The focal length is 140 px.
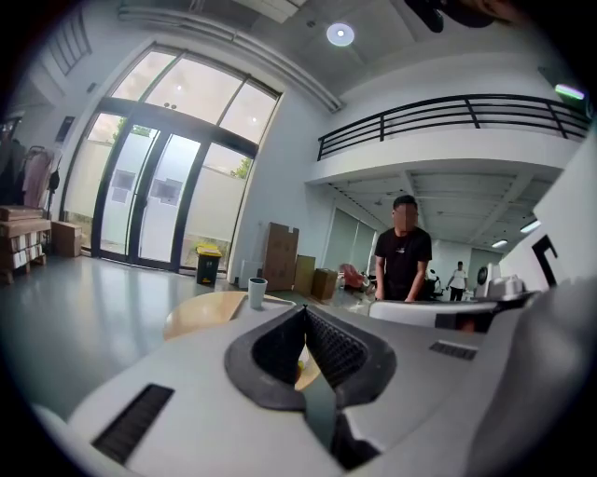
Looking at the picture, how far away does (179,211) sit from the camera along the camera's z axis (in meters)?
1.872

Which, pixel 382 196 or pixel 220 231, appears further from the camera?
pixel 382 196

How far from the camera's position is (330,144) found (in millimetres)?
2907

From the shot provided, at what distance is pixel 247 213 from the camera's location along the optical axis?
2388 mm

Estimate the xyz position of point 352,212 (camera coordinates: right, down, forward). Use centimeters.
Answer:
(177.3, -85.5, 454.3)

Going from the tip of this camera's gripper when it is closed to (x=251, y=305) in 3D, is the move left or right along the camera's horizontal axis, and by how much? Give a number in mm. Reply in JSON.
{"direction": "left", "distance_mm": 218}

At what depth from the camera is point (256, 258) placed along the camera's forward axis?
8.480 ft

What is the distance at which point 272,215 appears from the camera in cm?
269.6

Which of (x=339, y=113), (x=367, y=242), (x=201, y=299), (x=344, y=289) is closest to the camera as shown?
(x=201, y=299)

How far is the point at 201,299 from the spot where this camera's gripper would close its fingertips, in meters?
0.641

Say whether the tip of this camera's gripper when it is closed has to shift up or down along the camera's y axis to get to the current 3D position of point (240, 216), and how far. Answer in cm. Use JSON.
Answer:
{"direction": "up", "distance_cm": 44.2}

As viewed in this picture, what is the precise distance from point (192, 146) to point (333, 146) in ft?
9.373

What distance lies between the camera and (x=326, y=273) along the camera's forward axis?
3268 mm

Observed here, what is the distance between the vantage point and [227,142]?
7.006 ft

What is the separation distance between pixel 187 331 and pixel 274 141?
3.131 meters

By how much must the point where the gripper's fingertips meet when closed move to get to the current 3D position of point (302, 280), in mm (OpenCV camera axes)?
(66, 960, 3128)

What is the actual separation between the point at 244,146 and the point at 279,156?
27.86 inches

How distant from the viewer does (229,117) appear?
207.1cm

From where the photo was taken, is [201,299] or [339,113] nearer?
[201,299]

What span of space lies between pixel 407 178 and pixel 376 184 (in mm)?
925

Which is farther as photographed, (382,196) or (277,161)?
(382,196)

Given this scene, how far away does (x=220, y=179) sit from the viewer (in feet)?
7.359

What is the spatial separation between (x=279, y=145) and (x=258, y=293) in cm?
293.6

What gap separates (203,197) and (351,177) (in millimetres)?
2614

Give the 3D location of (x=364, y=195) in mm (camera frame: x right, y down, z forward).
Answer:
(1712, -1141, 3450)

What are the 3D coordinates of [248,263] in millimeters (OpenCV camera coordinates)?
(-876, 433, 2321)

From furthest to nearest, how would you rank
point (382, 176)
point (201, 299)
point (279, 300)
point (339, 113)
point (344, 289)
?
point (344, 289)
point (339, 113)
point (382, 176)
point (279, 300)
point (201, 299)
